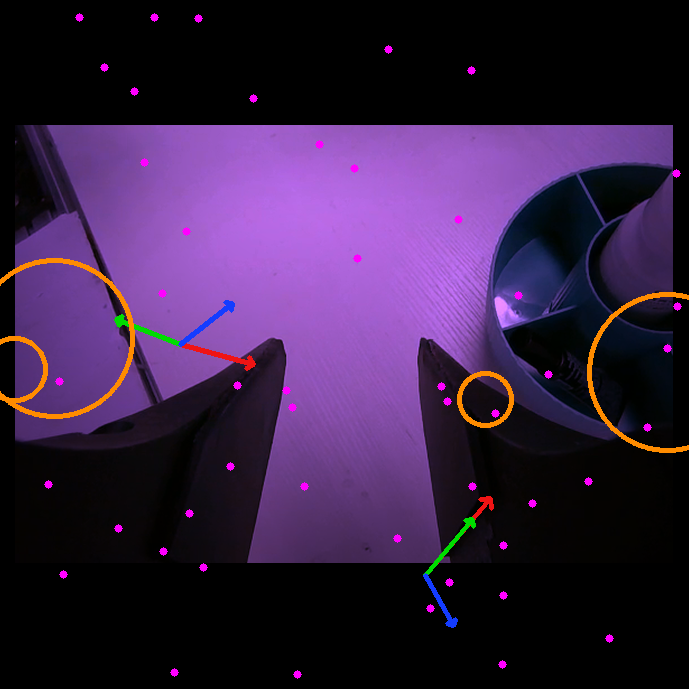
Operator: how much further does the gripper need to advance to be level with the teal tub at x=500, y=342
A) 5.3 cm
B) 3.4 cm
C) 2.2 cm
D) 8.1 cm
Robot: A) 5.3 cm
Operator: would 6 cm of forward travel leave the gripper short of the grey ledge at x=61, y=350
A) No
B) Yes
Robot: B) Yes
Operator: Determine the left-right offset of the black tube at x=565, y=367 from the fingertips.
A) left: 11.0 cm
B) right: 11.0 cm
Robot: B) right: 11.0 cm
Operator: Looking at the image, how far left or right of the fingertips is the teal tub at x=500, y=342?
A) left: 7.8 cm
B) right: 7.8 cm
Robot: B) right: 7.8 cm
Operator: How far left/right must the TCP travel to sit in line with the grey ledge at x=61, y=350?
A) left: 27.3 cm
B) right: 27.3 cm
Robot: A) left: 27.3 cm
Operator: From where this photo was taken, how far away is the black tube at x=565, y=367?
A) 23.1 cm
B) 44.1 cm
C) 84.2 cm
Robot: A) 23.1 cm
